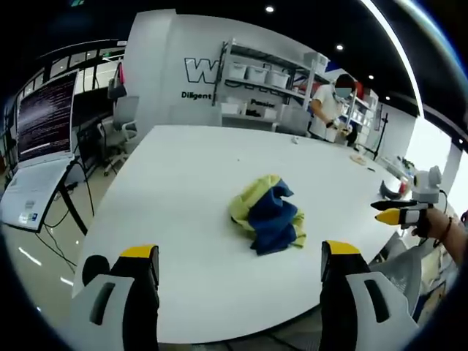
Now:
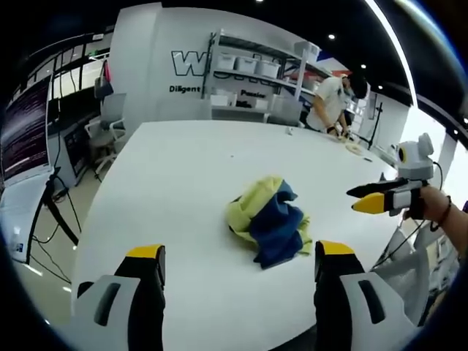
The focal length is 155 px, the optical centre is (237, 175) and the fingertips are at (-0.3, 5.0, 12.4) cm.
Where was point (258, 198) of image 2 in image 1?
[257, 191]
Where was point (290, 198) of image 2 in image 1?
[286, 194]
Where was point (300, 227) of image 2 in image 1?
[295, 221]
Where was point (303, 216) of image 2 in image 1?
[297, 212]
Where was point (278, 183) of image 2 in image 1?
[275, 181]
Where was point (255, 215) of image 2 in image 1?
[253, 205]
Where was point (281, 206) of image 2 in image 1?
[276, 200]
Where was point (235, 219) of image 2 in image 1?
[236, 209]
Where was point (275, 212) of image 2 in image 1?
[270, 204]
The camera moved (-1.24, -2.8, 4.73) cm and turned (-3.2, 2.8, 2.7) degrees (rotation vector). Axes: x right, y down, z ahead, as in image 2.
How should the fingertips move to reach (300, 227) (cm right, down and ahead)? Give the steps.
Same point in image 1: (295, 221)
Lens distortion: small
Without the rotation = (295, 221) rotated by (3.2, -2.8, -2.7) degrees = (288, 209)
Parallax in y = 209 - 227 = -18 px
Pixels from centre = 209 - 175 = 34 px
Depth = (focal length * move down - pixels from centre * move ahead) / parallax = (155 * (-2.8) - 34 * 4.73) / (-18) = (-434 - 160.82) / (-18) = -594.82 / (-18) = 33.0 cm
Right of the camera ~ 15.0 cm
Down from the camera ~ 12.2 cm
Offset = (right, down, depth) - fingertips = (15.0, 12.2, 33.0) - (-0.3, 5.0, 12.4) = (15.3, 7.2, 20.6) cm
Between the fingers? no
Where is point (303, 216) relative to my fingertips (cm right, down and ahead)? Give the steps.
Same point in image 1: (297, 212)
Lens distortion: too large to triangulate
Depth by eye ~ 29.6 cm
Right of the camera ~ 13.7 cm
Down from the camera ~ 8.6 cm
Offset = (right, down, depth) - fingertips = (13.7, 8.6, 29.6) - (-0.3, 5.0, 12.4) = (14.0, 3.6, 17.2) cm
Between the fingers? no
